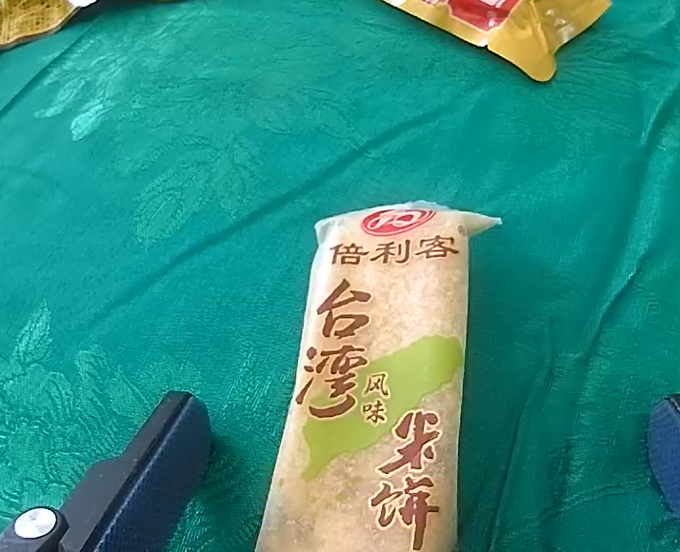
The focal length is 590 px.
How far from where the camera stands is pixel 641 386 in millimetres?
113

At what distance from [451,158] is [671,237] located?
0.064 m

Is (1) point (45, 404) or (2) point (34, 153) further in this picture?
(2) point (34, 153)

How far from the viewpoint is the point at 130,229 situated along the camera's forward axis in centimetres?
15.9

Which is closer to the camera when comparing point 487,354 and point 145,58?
point 487,354

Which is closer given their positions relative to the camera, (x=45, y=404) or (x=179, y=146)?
(x=45, y=404)

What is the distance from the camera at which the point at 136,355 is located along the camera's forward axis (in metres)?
0.135

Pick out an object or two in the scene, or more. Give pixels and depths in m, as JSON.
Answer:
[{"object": "rice cracker pack", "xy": [372, 429], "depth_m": 0.101}]

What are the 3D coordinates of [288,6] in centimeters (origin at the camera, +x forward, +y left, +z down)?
(22.0, 2.4, -10.8)

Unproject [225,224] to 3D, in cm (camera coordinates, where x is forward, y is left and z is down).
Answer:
(15.5, 3.1, -1.4)

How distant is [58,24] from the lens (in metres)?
0.241

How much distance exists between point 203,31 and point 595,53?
0.150 metres

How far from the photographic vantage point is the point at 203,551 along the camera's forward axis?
0.107 meters

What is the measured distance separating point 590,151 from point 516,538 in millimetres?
108

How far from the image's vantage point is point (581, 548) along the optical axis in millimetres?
96

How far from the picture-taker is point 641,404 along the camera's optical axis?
0.362 ft

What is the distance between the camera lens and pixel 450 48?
0.188m

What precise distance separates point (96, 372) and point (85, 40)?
168 millimetres
